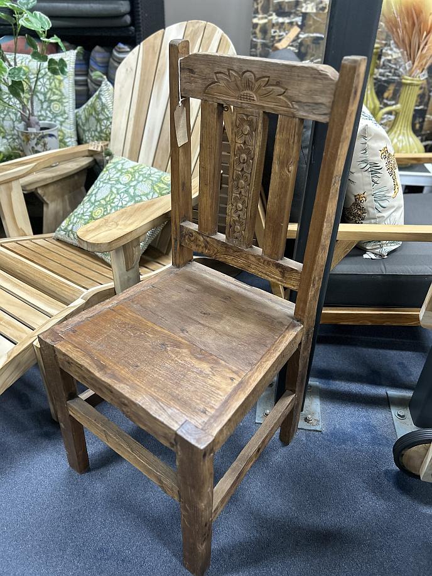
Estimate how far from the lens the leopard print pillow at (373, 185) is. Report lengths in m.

1.515 m

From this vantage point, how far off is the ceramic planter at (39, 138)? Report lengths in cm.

184.3 cm

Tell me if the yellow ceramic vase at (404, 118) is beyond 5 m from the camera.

no

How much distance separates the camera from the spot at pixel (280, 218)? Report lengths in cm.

117.1 cm

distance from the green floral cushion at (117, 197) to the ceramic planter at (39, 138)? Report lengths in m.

0.442 m

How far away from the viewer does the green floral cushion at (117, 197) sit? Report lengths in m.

1.619 m

